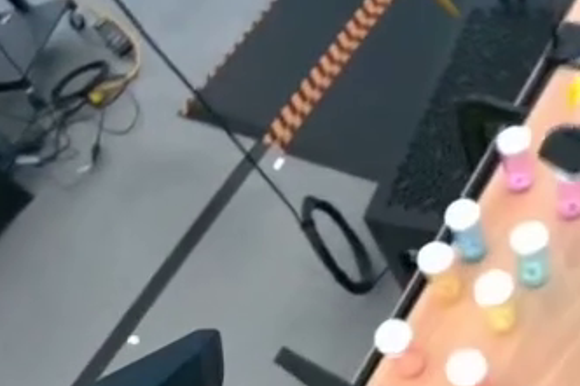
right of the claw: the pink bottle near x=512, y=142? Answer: Yes.
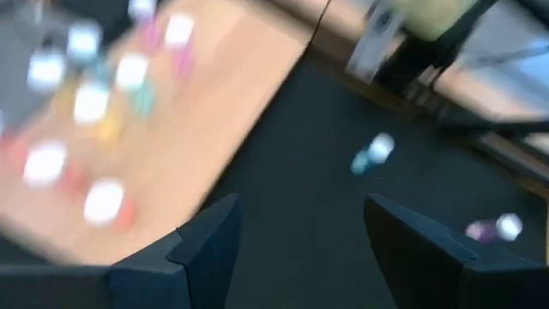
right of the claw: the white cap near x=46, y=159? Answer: No.
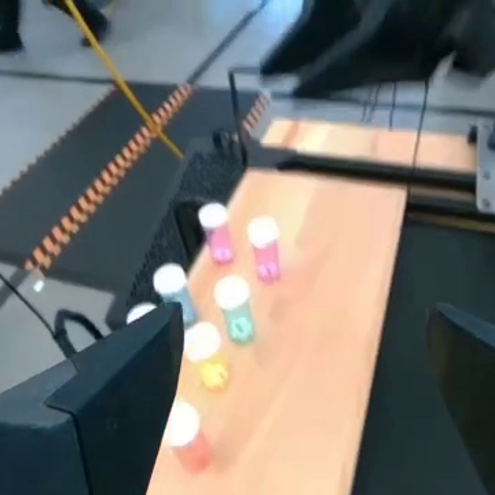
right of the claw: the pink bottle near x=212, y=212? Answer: No.
